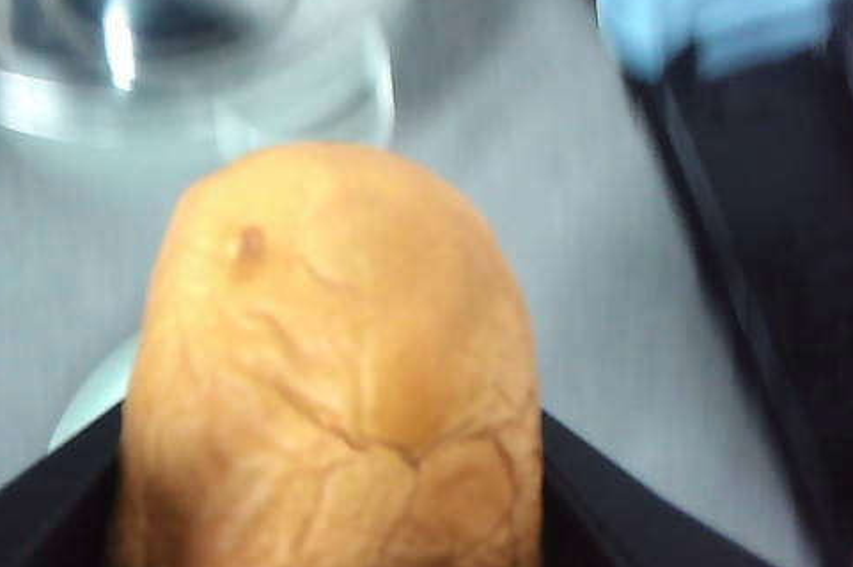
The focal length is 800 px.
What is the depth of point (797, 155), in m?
0.417
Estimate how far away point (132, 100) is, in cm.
28.8
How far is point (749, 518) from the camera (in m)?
0.396
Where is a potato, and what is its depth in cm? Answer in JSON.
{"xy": [330, 411], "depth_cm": 7.8}
